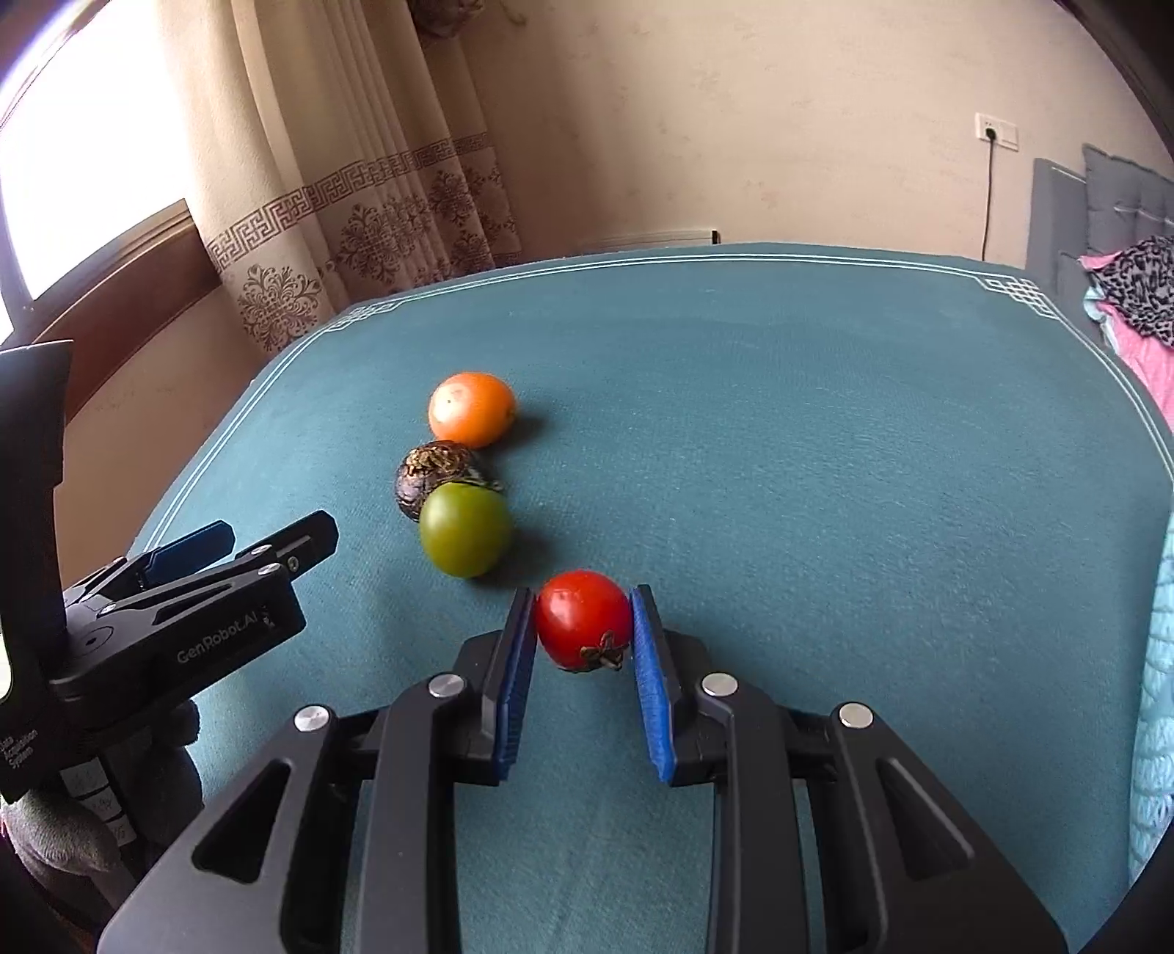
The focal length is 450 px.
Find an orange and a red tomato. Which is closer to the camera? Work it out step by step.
Orange: pixel (472, 408), depth ~ 19.3 cm
Red tomato: pixel (582, 618), depth ~ 10.9 cm
Compare the depths: 10.9 < 19.3
Closer to the camera: red tomato
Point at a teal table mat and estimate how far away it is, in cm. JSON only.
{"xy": [808, 441], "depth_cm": 17.5}
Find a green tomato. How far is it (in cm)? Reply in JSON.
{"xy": [464, 530], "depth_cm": 14.9}
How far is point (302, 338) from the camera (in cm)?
40.2
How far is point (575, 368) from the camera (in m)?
0.246
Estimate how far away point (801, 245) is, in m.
0.325
